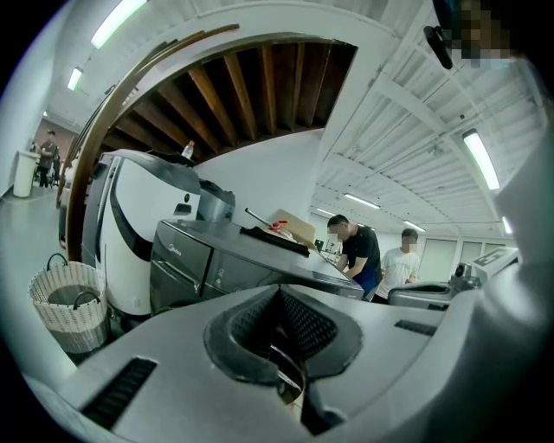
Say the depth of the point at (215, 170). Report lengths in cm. around 168.1 centimetres
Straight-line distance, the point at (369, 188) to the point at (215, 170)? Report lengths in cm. around 352.8 centimetres
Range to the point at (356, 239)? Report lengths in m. around 1.147 metres
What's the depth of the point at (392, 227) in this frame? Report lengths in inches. around 177.6 inches
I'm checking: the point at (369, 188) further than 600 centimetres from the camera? no
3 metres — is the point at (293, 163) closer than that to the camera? yes
